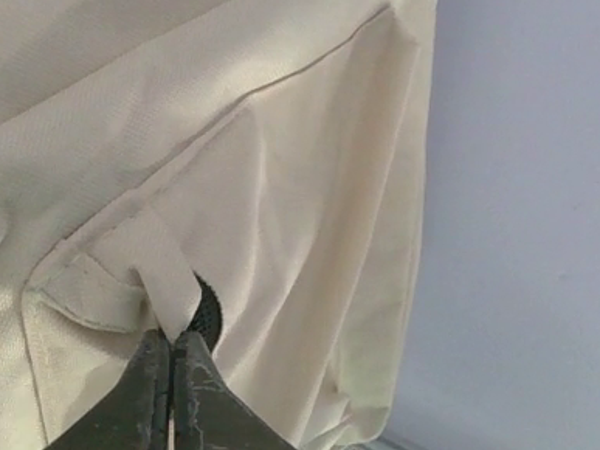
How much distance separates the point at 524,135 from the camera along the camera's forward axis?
2.046 ft

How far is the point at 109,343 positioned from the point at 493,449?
0.779m

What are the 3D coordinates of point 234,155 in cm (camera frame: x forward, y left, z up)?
(19.5, 2.0, 2.0)

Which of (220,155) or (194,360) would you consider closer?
(194,360)

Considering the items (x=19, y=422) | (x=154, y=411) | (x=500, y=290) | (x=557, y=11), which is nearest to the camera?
(x=154, y=411)

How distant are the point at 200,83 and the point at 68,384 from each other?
0.085 meters

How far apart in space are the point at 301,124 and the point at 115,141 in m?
0.093

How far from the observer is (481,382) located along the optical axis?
31.34 inches

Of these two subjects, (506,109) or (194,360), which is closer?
(194,360)

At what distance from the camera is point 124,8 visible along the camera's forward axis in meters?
0.162

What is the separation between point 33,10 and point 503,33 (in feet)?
1.671

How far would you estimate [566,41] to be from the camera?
1.870ft

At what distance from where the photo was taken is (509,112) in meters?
0.620

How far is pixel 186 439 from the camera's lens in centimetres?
8.4

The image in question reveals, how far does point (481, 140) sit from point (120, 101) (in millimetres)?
533

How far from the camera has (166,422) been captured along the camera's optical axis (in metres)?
0.093

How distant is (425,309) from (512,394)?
13.5 centimetres

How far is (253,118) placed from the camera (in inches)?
8.03

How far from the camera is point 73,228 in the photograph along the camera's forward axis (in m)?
0.146

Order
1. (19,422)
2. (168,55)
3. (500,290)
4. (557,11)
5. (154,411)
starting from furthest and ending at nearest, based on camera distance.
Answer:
(500,290)
(557,11)
(168,55)
(19,422)
(154,411)

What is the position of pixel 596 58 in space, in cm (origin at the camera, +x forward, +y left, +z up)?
(56.8, -22.3, 12.7)

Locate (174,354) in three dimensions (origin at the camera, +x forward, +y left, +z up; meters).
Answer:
(0.121, 0.023, -0.024)

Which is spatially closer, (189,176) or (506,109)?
(189,176)
